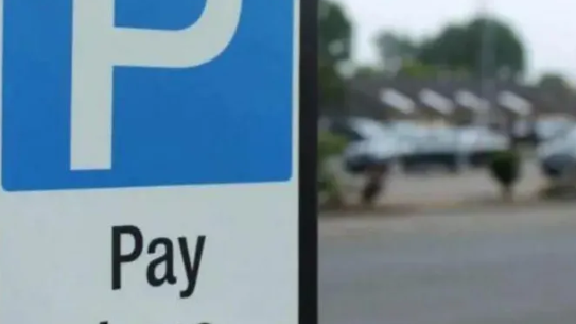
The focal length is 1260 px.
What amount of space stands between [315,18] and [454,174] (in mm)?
33668

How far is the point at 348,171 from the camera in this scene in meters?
29.1

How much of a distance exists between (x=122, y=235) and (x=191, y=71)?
0.22 metres

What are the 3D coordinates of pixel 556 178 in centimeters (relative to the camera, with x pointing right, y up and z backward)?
(543, -34, -2574)

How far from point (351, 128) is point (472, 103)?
1292 inches

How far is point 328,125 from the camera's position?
154 ft

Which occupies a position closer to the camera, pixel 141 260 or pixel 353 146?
pixel 141 260

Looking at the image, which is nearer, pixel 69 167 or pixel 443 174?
pixel 69 167

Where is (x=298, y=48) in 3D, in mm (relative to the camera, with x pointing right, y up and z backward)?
(14, 148, -1639)

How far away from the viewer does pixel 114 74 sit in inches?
57.1

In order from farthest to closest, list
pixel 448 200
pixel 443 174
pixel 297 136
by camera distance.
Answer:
pixel 443 174 → pixel 448 200 → pixel 297 136

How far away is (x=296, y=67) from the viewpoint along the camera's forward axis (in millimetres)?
1632

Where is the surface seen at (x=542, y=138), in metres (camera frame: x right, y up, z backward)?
(10.74, 0.99, -53.60)

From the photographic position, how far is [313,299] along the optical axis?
5.60ft

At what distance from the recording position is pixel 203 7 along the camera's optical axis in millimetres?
1535

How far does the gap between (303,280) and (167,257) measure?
0.22 m

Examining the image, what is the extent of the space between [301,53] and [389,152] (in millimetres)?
33468

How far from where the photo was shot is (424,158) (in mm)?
35970

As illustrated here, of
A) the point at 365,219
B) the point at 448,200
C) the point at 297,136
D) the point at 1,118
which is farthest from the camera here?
the point at 448,200

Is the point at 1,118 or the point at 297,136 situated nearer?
the point at 1,118

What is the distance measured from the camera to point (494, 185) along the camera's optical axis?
28.7 meters

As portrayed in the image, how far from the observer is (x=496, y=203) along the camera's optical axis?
75.4ft

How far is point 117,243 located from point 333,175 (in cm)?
1931
